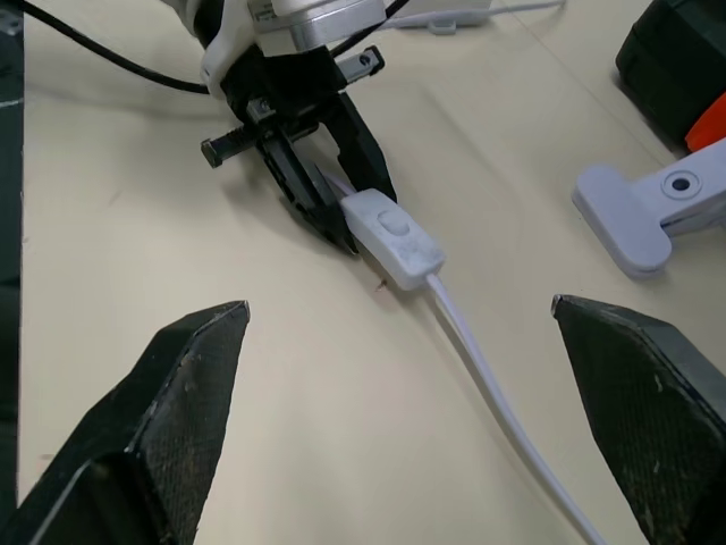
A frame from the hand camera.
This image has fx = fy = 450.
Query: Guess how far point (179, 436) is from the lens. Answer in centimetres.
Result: 6.7 centimetres
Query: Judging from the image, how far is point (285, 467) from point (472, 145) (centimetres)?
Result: 22.9 centimetres
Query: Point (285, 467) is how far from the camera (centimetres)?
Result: 17.7 centimetres
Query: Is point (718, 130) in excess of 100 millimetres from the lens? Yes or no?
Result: Yes
